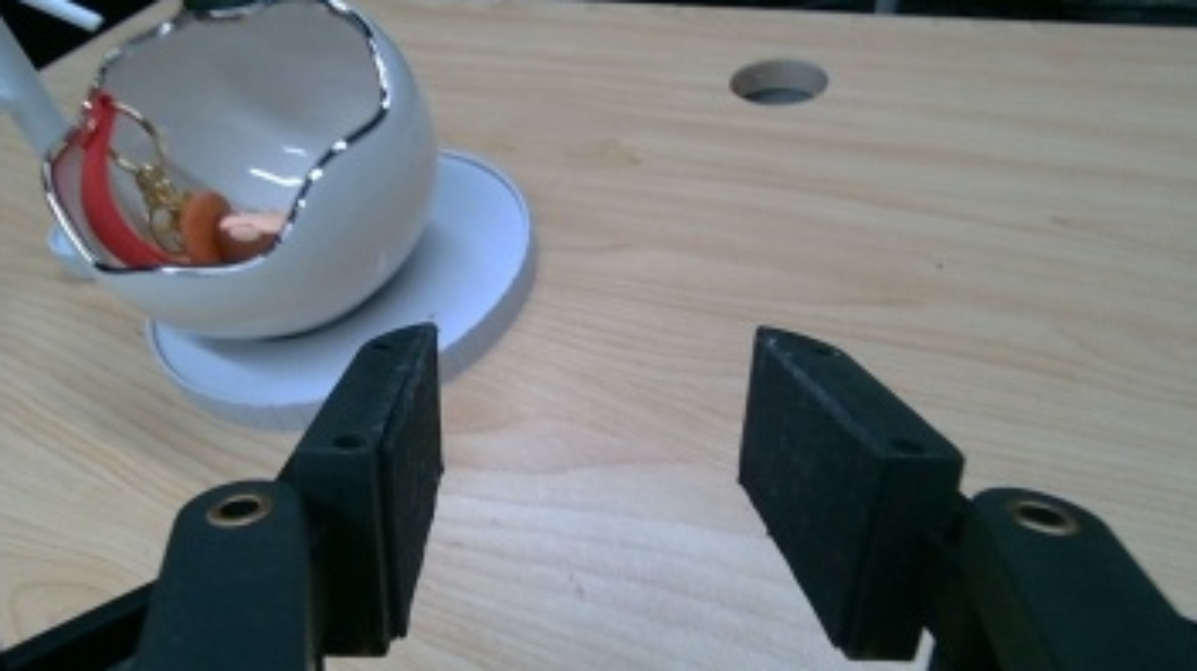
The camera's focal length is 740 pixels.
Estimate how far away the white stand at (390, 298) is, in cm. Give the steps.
True span: about 15.0 cm
Endpoints: (203, 406), (530, 219)
Span in pixels = sqrt((530 - 203)^2 + (406 - 219)^2) = 377 px
Depth = focal length * true span / span in pixels = 740 * 15.0 / 377 = 29.4 cm
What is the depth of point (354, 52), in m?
0.272
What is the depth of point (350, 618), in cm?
7.8
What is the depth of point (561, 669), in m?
0.199
